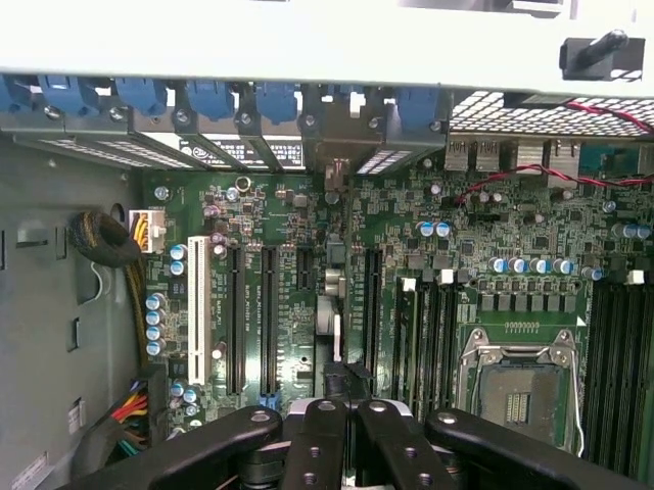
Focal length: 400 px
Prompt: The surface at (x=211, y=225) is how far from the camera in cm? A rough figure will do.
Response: About 24 cm from the camera.

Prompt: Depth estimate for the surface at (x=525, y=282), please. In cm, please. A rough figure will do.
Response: About 25 cm.

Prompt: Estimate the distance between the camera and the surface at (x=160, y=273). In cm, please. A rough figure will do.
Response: Around 24 cm.

